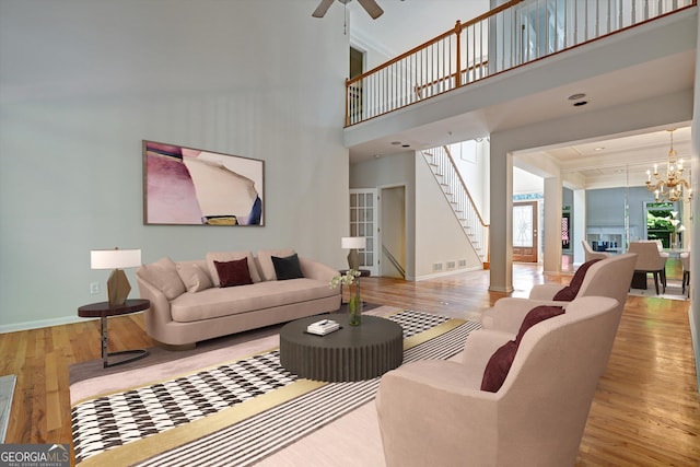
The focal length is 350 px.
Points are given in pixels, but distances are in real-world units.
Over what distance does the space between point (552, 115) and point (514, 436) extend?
5.55 metres

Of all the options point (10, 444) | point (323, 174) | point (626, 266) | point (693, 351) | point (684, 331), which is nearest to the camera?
point (10, 444)

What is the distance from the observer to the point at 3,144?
12.1ft

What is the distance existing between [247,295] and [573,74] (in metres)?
4.47

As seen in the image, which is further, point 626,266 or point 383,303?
point 383,303

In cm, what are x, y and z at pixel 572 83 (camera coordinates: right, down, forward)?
(261, -176, 407)

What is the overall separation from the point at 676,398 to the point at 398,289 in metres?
4.46

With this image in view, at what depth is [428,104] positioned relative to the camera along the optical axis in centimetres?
558

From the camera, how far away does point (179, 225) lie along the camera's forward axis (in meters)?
4.91

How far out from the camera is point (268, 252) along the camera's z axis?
15.8 ft

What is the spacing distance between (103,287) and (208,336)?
2.06 m

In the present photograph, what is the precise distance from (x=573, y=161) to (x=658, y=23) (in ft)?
17.0

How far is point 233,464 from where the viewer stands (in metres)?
1.62

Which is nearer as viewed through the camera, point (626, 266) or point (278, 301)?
point (626, 266)

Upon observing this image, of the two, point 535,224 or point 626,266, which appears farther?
point 535,224

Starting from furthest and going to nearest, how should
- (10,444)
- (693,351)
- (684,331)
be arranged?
(684,331) > (693,351) > (10,444)

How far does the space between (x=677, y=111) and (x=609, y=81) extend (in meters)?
1.20

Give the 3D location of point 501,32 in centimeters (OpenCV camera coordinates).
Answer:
(233, -310, 534)

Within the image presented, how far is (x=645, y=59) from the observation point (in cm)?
357

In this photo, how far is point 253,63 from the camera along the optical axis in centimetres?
575

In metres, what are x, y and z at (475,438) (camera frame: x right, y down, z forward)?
(0.37, 0.61, 1.03)

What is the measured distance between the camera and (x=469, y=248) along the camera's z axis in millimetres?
9578

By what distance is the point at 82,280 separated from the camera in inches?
165
